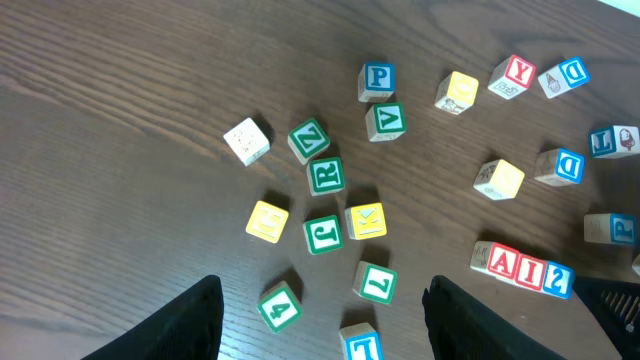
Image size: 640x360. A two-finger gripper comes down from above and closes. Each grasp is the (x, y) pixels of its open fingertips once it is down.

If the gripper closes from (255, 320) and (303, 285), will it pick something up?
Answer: Yes

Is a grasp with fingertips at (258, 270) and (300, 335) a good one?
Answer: Yes

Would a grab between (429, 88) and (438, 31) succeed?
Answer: No

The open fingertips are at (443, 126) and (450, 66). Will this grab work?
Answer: Yes

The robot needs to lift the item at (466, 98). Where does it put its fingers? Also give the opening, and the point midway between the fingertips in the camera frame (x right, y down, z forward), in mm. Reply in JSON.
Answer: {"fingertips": [[421, 86], [478, 112]], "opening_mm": 69, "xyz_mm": [139, -88, 351]}

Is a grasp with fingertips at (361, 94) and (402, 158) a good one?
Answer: No

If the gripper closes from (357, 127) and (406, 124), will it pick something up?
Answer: Yes

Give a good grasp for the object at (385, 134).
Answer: [[348, 117], [414, 134]]

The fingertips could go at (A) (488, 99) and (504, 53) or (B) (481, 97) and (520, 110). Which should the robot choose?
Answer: A

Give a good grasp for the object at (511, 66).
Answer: [[503, 50], [506, 112]]

